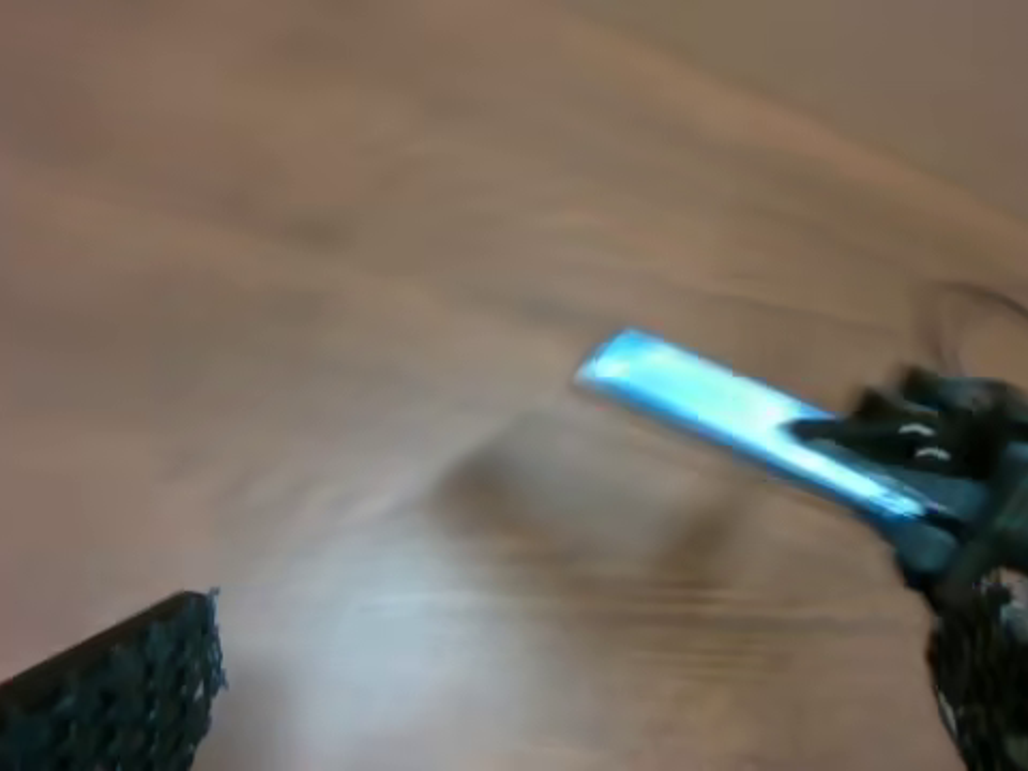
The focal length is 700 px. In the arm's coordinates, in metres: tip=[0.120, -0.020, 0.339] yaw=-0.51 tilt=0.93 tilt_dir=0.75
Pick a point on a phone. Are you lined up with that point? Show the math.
Phone: at (722, 414)
Where the gripper would land if it went straight down: (321, 673)
Gap right in the image ≈ 0.145 m
Gap up in the image ≈ 0.111 m
Image right, in the arm's axes = (cos(yaw), sin(yaw)) = (cos(-0.51), sin(-0.51)) = (0.873, -0.488)
Image up, in the arm's axes = (-sin(yaw), cos(yaw)) = (0.488, 0.873)
Move = gap right * image right + gap up * image up = 0.145 * (0.873, -0.488) + 0.111 * (0.488, 0.873) = (0.181, 0.026) m
Target = tip + move = (0.120, -0.020) + (0.181, 0.026) = (0.301, 0.006) m
Length of the move = sqrt(0.181^2 + 0.026^2) = 0.183 m
Lined up (within 0.02 m)? 0.183 >= 0.02, so no
